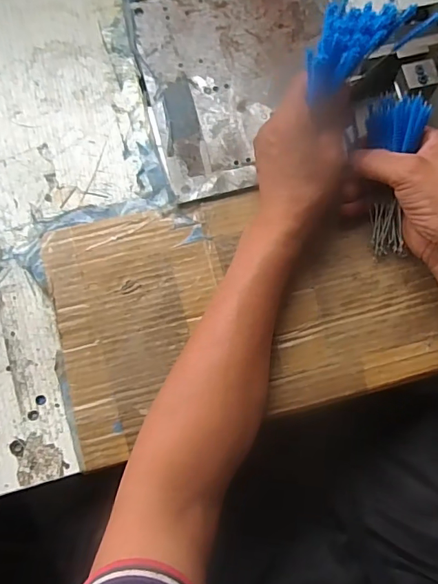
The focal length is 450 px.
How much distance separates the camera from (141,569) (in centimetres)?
27.4

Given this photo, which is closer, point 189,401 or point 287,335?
point 189,401

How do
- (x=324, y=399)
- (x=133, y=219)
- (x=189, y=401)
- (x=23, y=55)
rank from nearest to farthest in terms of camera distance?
1. (x=189, y=401)
2. (x=324, y=399)
3. (x=133, y=219)
4. (x=23, y=55)

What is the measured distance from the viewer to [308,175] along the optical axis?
0.368 metres

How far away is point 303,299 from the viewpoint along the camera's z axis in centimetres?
41.6

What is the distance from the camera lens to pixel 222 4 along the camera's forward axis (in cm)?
48.5

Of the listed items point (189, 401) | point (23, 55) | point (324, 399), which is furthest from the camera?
point (23, 55)

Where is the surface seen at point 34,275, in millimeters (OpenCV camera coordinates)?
(-170, -13, 431)

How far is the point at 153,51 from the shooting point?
0.474 m

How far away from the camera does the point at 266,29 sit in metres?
0.477

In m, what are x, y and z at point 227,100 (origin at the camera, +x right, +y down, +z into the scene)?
(0.011, -0.189, 0.459)

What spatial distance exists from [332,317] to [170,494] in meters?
0.210

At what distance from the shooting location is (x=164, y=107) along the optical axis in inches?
18.09

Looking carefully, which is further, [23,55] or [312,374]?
[23,55]

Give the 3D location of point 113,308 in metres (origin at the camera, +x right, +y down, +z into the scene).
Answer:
(-0.095, 0.017, 0.423)

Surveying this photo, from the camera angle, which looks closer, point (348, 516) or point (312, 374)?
point (312, 374)

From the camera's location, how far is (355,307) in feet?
1.364

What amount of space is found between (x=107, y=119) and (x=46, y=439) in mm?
315

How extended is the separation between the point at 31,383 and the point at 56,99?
0.286 meters

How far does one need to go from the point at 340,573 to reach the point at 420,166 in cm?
37.9

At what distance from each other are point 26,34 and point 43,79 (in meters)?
0.057

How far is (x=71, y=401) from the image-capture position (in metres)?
0.407

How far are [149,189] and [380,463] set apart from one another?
14.84 inches
